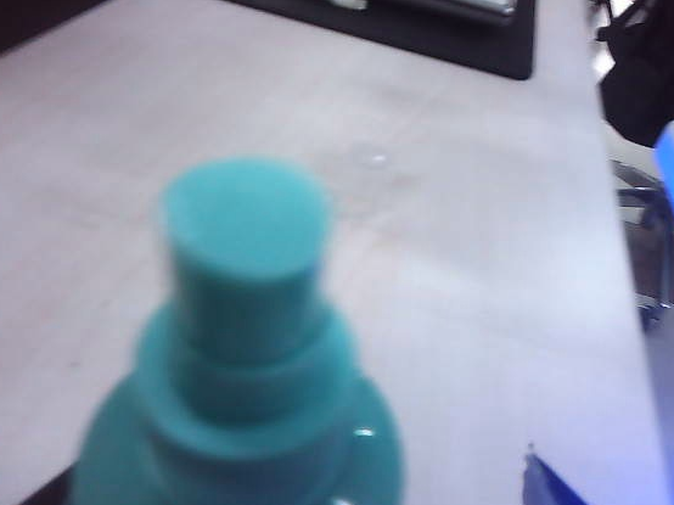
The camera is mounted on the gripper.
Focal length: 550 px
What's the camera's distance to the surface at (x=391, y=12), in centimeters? 39.0 centimeters.
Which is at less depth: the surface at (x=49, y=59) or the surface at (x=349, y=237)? The surface at (x=349, y=237).
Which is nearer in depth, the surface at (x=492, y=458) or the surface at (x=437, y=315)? The surface at (x=492, y=458).
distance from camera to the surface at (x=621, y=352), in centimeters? 19.3 centimeters.
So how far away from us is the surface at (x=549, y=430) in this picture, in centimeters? 16.7 centimeters.
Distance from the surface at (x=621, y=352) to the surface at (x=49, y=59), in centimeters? 29.9 centimeters.
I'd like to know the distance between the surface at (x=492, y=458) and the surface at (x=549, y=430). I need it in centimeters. 2.3 centimeters.
